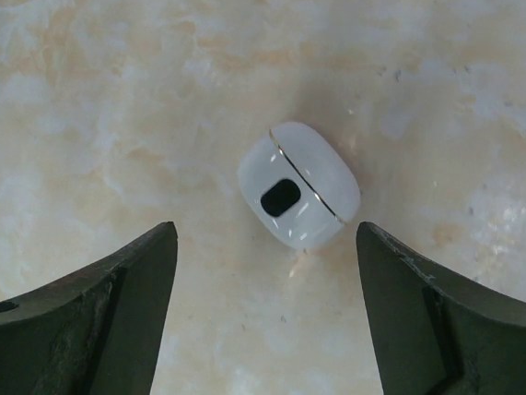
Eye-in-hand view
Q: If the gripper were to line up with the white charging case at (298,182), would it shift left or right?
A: Right.
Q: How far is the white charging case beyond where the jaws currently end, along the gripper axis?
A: About 0.025 m.
